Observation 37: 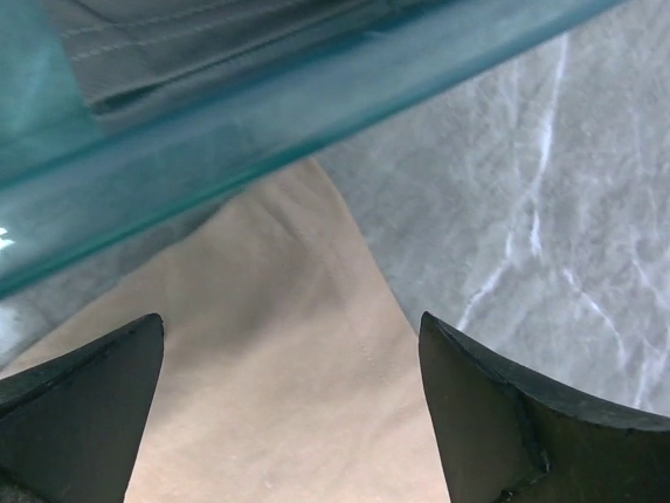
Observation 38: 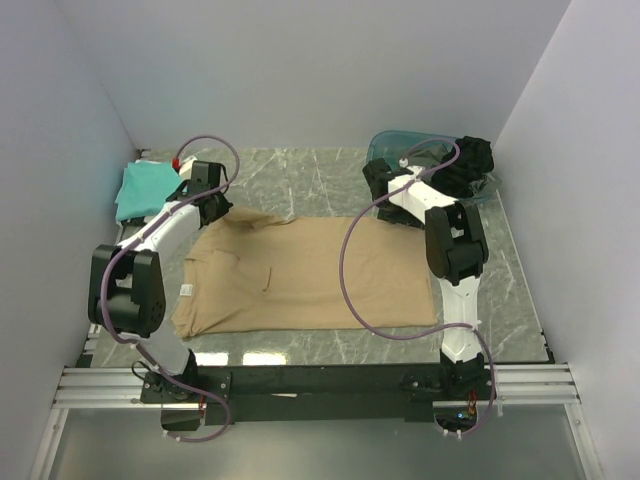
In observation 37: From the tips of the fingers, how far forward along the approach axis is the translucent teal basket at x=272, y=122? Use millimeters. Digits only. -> 52
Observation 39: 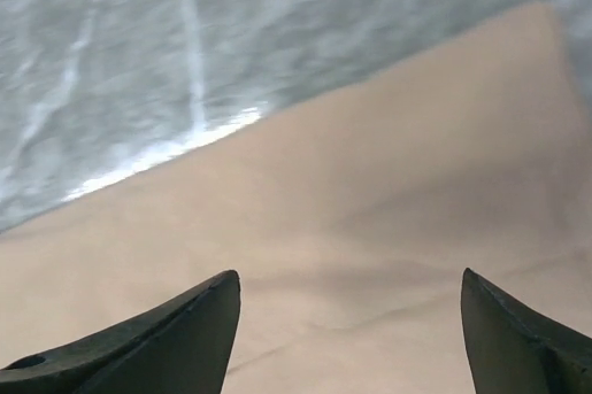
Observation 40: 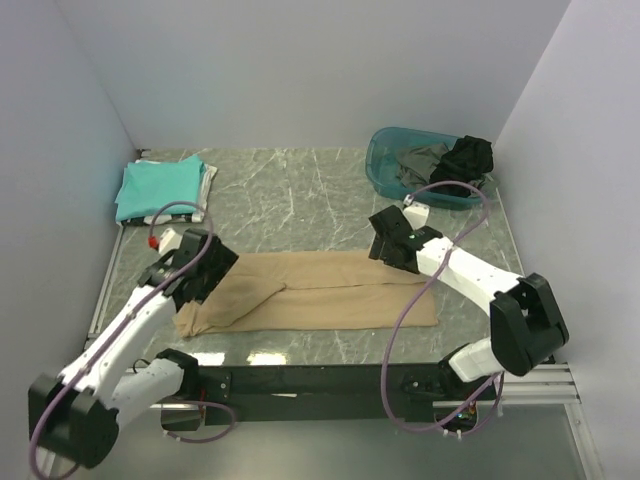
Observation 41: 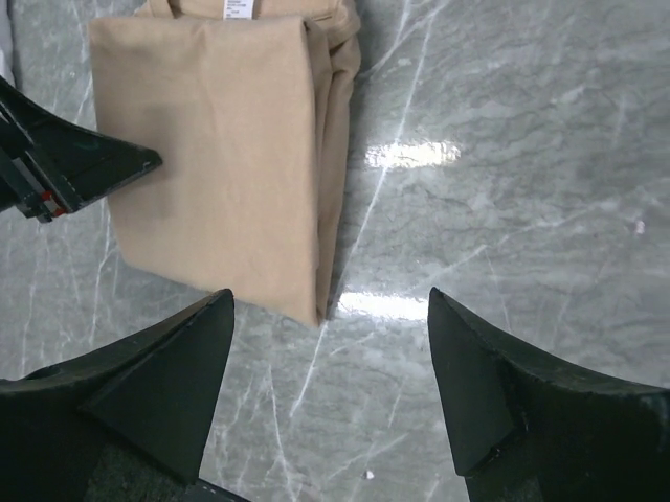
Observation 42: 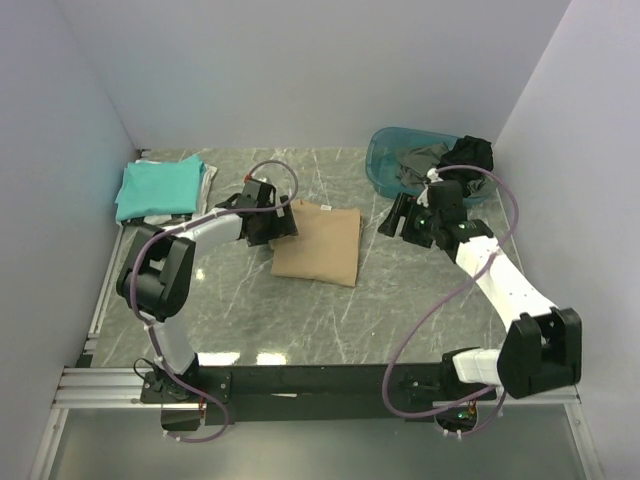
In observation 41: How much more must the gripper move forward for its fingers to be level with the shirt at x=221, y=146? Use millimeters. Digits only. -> 188
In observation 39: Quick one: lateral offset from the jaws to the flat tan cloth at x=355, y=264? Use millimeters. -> 1 right
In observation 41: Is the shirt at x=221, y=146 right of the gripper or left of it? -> left
